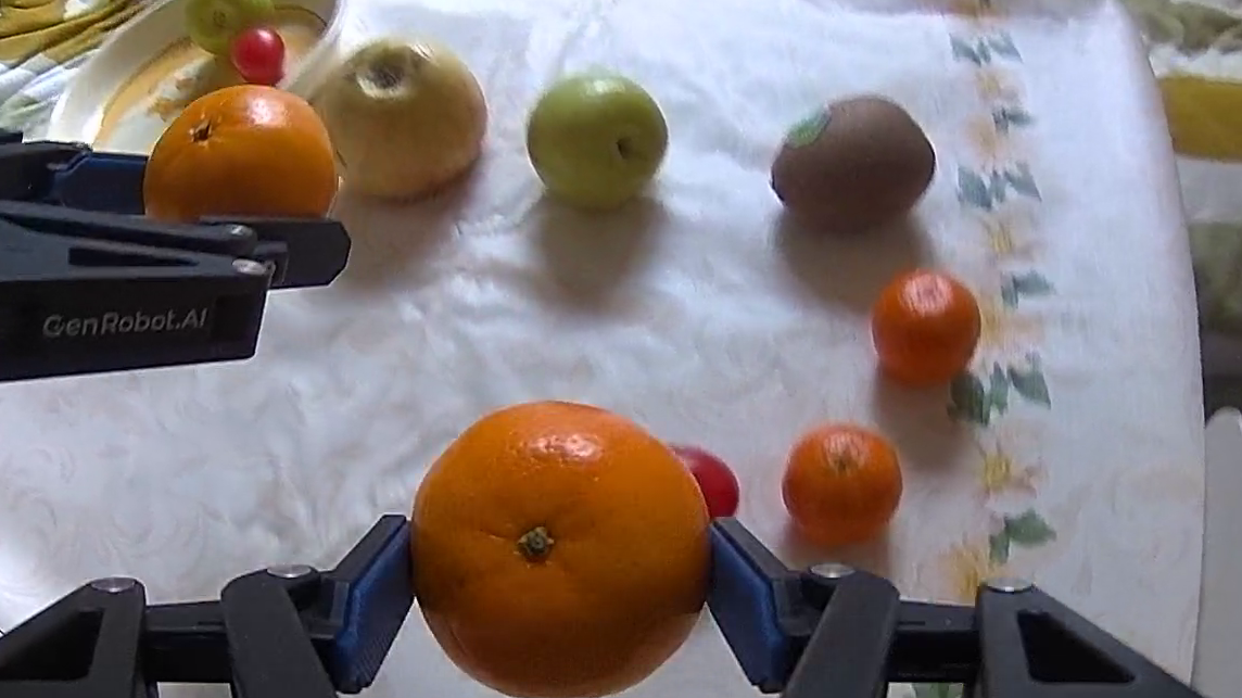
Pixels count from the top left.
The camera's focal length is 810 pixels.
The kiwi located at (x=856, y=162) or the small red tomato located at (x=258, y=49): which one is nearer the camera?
kiwi
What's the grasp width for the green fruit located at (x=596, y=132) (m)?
0.052
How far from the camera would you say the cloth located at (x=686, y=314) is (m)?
0.283
